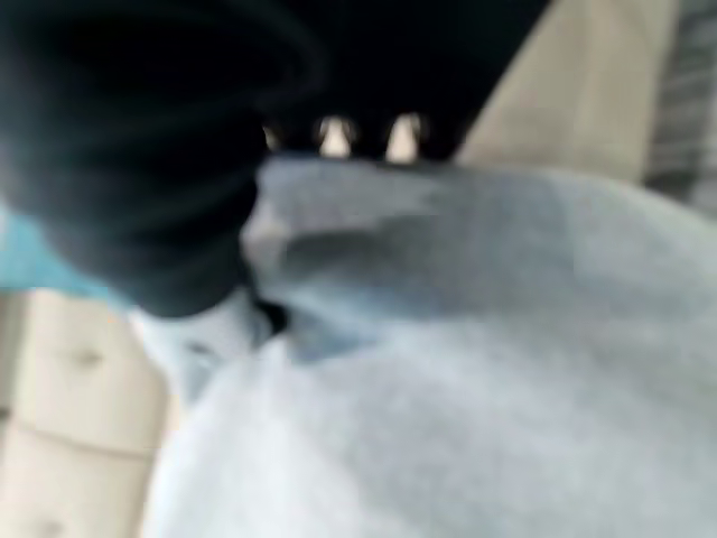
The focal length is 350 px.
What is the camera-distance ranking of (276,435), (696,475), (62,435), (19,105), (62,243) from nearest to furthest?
(19,105) → (62,243) → (696,475) → (276,435) → (62,435)

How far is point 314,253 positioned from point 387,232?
0.030 metres

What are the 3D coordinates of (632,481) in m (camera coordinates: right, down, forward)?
(0.090, 0.060, 0.109)

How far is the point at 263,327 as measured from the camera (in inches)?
5.01

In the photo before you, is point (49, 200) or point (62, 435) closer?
point (49, 200)

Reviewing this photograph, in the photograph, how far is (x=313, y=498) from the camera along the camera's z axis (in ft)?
0.404

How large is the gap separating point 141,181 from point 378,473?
110 millimetres

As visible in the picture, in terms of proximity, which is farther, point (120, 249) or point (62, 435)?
point (62, 435)

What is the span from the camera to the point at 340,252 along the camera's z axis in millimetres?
138

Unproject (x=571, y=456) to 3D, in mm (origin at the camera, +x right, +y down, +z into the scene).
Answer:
(74, 55, 114)

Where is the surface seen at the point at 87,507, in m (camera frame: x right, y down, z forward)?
(-0.593, 0.517, 0.824)

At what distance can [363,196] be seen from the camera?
0.476 feet

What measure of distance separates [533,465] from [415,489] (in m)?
0.039

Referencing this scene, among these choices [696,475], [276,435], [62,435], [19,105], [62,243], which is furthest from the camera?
[62,435]

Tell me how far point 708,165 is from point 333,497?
59.7cm

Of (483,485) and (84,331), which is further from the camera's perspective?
(84,331)

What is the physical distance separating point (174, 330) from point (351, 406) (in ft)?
0.217

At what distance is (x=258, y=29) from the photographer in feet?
0.178

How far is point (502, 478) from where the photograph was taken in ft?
0.377

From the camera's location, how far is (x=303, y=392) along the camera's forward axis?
13.6 cm

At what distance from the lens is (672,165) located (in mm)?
466

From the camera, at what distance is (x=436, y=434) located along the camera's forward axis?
0.400 feet

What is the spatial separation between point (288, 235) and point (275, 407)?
0.221 ft
